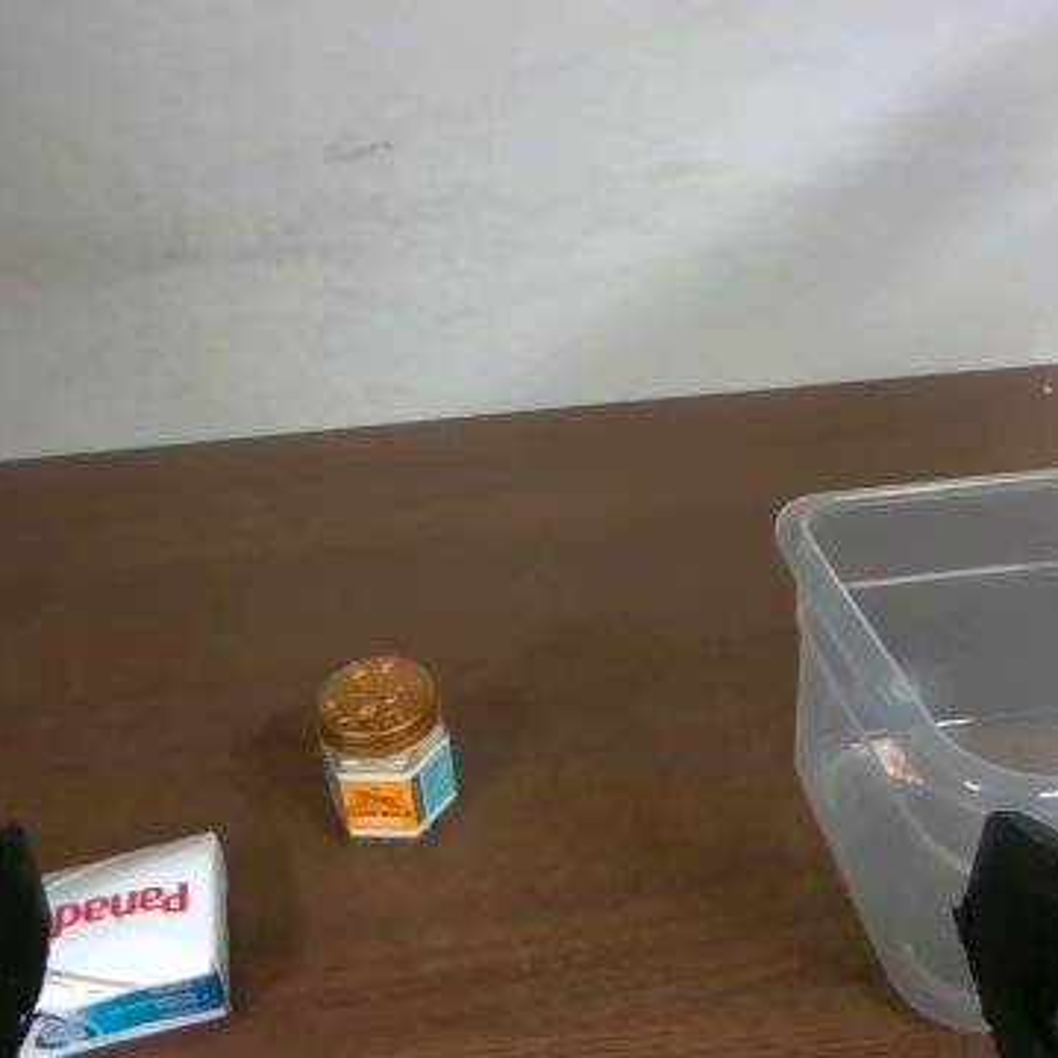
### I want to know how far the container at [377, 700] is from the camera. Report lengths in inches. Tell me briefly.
The z-distance from the camera to the container at [377, 700] is 12.0 in.

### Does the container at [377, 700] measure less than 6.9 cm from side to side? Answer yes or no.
yes

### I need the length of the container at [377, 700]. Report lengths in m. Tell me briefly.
Tip to tip, the container at [377, 700] measures about 0.058 m.

